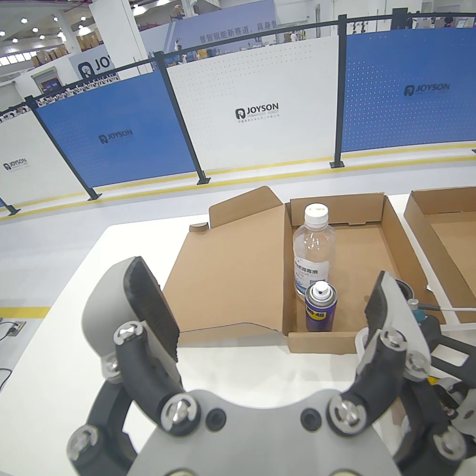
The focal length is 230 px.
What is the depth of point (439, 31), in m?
1.53
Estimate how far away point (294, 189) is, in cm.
211.6
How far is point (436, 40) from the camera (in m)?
1.57
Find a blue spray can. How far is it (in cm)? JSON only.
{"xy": [321, 304], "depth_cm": 29.8}
